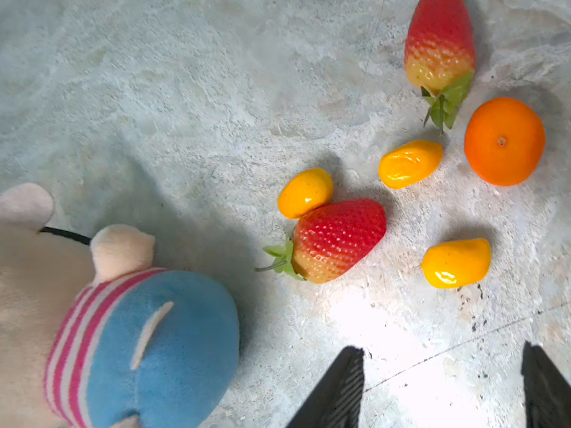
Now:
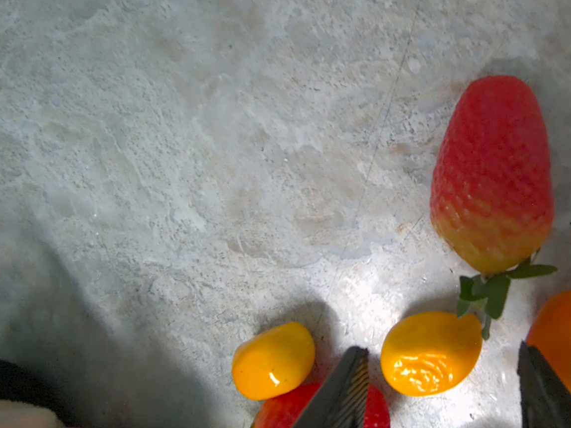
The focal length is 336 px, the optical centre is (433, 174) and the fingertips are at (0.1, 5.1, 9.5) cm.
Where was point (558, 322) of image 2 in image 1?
[482, 110]
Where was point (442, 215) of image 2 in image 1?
[410, 55]
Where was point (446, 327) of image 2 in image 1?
[418, 140]
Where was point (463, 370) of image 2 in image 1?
[431, 163]
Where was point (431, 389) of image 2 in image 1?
[411, 177]
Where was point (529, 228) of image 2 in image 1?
[458, 54]
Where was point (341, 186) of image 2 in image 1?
[348, 79]
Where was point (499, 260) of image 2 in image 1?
[443, 77]
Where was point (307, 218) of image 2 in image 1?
[326, 103]
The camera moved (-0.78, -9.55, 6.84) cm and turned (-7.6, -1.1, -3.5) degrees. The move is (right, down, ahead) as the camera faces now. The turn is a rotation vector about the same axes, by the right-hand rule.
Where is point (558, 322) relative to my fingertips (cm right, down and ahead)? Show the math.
Same point in image 1: (482, 110)
Lens distortion: small
Without the rotation = (482, 110) rotated by (7.6, 1.1, 3.5) degrees = (496, 66)
Parallax in y = 66 - 322 = -256 px
Pixels from centre = 66 - 174 = -108 px
Depth = (focal length * move down - pixels from centre * move ahead) / parallax = (336 * (-9.55) - (-108) * 6.84) / (-256) = (-3208.8 - (-738.72)) / (-256) = -2470.08 / (-256) = 9.6 cm
Right of the camera ~ 3.6 cm
Down from the camera ~ 4.0 cm
From the fingertips = (right, down, depth) - fingertips = (3.6, 4.0, 9.6) - (0.1, 5.1, 9.5) = (3.5, -1.1, 0.1) cm
Between the fingers? maybe
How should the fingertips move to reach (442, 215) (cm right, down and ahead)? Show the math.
Same point in image 1: (410, 55)
Lens distortion: small
Without the rotation = (410, 55) rotated by (7.6, 1.1, 3.5) degrees = (424, 1)
Parallax in y = 1 - 215 = -214 px
Pixels from centre = 1 - 174 = -173 px
Depth = (focal length * move down - pixels from centre * move ahead) / parallax = (336 * (-9.55) - (-173) * 6.84) / (-214) = (-3208.8 - (-1183.32)) / (-214) = -2025.48 / (-214) = 9.5 cm
Right of the camera = (x - centre x) * depth / focal length = (442 - 433) * 9.5 / 336 = 0.3 cm
Down from the camera = (y - centre y) * depth / focal length = (215 - 174) * 9.5 / 336 = 1.2 cm
From the fingertips = (right, down, depth) - fingertips = (0.3, 1.2, 9.5) - (0.1, 5.1, 9.5) = (0.2, -3.9, 0.0) cm
Between the fingers? no
